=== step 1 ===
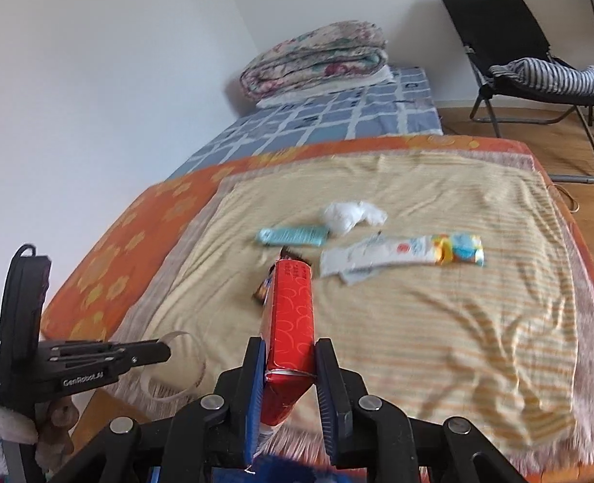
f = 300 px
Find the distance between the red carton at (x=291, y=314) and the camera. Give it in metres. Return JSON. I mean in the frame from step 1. {"answer_m": 0.124}
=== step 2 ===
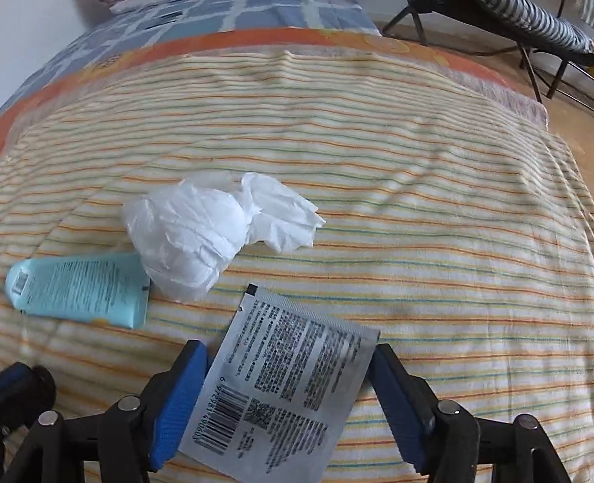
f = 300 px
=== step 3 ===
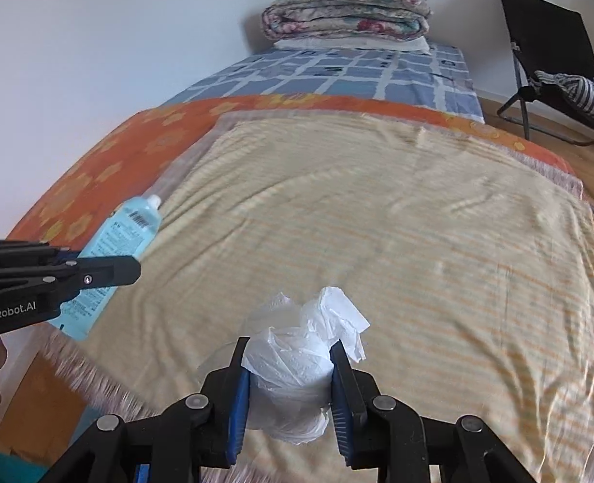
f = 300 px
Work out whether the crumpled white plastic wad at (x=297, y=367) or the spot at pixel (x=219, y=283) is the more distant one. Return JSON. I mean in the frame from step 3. {"answer": "spot at pixel (x=219, y=283)"}
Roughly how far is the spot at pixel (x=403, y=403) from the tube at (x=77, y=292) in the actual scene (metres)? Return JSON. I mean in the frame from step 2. {"answer_m": 0.149}
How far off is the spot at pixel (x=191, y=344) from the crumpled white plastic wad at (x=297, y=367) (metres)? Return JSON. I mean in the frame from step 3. {"answer_m": 0.174}
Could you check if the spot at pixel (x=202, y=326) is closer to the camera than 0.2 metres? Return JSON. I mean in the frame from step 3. {"answer": false}
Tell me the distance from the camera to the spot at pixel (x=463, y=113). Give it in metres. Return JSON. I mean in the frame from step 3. {"answer_m": 0.537}
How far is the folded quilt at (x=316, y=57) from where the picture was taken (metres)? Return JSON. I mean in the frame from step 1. {"answer_m": 1.202}
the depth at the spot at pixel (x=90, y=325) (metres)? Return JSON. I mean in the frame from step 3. {"answer_m": 0.154}
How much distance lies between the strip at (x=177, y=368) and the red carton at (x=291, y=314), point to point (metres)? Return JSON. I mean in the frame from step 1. {"answer_m": 0.266}
